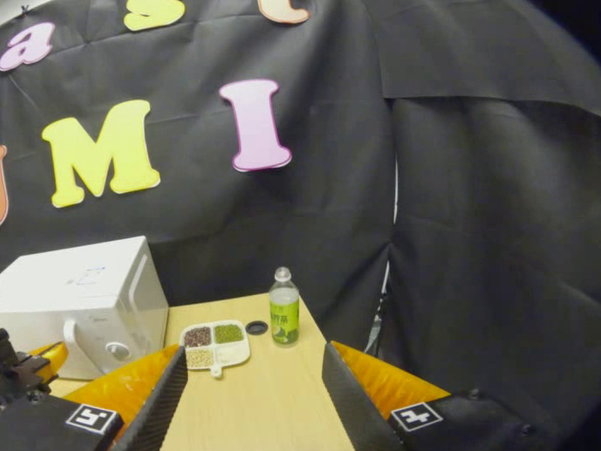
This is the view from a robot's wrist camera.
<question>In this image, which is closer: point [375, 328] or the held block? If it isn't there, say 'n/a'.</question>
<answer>n/a</answer>
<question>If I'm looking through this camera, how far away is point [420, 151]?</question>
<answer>735 millimetres.</answer>
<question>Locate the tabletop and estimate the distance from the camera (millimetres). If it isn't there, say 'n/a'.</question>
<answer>[250, 443], 307 millimetres</answer>
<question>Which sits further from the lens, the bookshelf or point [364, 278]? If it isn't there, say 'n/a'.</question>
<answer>n/a</answer>
